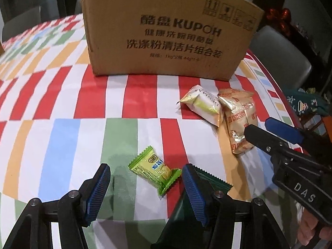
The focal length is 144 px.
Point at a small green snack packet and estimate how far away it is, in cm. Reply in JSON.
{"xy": [156, 172], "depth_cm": 12.4}
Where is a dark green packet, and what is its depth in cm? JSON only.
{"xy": [183, 227], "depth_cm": 10.4}
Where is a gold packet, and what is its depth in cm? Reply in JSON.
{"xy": [240, 124], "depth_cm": 14.1}
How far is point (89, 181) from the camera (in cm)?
9.1
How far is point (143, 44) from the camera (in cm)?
15.9
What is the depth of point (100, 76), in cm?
20.2
